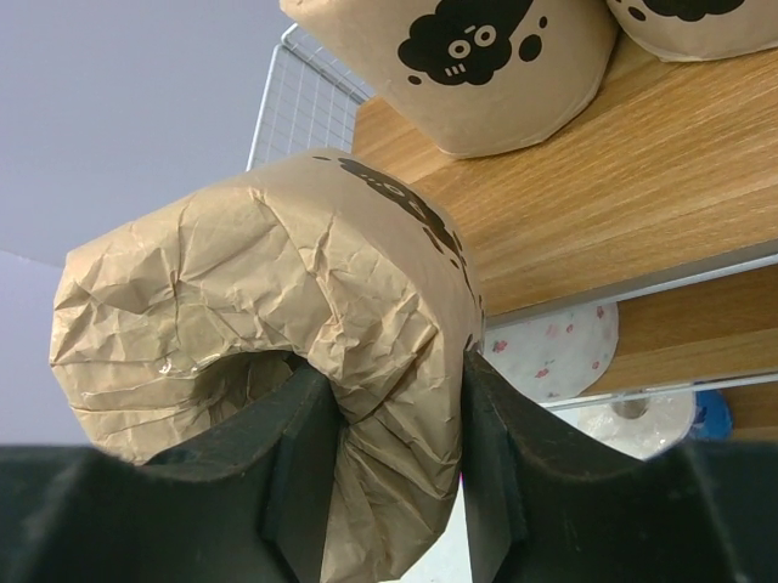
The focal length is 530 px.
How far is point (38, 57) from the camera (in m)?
0.528
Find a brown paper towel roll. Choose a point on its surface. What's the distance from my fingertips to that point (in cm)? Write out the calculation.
Where the fingertips would meet: at (397, 355), depth ≈ 14.9 cm
Brown paper towel roll: at (303, 260), depth ≈ 11.1 cm
Ahead = object depth - fingertip depth = 11.1 - 14.9 = -3.8 cm
Right of the fingertips ≈ -1.9 cm
Down from the fingertips ≈ -2.5 cm
Straight-line distance = √(ahead² + right² + down²) = √((-3.8)² + (-1.9)² + (-2.5)²) = 4.9 cm
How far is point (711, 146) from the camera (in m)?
0.185
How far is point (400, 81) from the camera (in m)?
0.215
